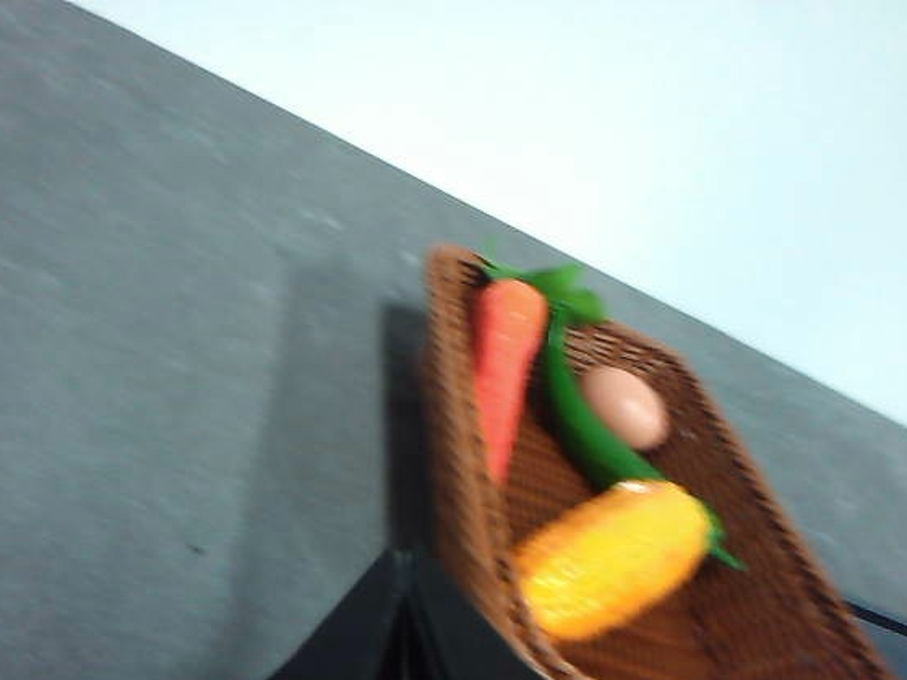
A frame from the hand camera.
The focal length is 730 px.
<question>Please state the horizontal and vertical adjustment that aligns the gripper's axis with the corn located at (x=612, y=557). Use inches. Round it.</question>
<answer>3 inches to the right / 3 inches down</answer>
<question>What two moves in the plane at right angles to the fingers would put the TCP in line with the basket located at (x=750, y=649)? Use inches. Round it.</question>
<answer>6 inches to the right / 6 inches down</answer>
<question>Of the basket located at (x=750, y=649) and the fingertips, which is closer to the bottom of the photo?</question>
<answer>the basket located at (x=750, y=649)</answer>
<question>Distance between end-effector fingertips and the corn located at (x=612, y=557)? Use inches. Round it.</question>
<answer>approx. 7 inches</answer>
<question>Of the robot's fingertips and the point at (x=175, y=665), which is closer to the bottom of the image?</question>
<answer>the point at (x=175, y=665)</answer>
